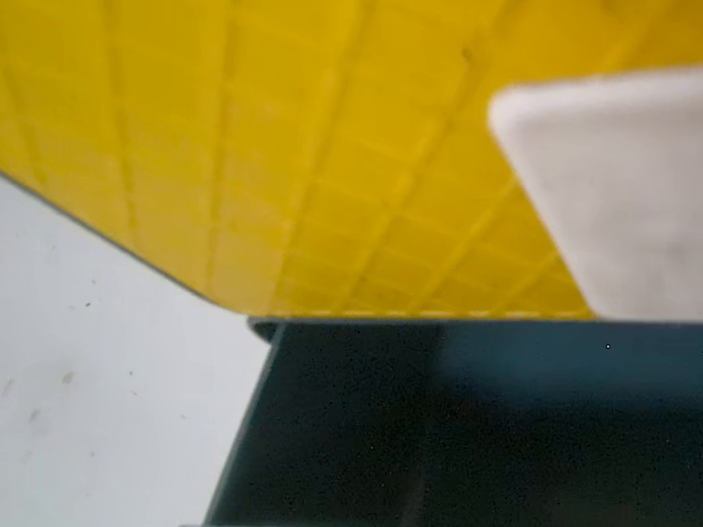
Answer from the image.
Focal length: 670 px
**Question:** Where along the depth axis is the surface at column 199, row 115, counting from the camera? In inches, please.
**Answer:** 2.9 inches, roughly.

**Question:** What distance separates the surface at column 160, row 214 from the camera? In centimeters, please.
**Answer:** The surface at column 160, row 214 sits about 9.6 centimeters away.

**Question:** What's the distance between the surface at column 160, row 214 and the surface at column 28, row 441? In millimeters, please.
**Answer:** Best guess: 201 millimeters.

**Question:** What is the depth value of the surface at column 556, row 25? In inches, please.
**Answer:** The depth is 1.9 inches.

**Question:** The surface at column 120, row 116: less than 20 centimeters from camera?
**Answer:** Yep

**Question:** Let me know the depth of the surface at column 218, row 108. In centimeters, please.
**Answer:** The depth is 7.2 centimeters.

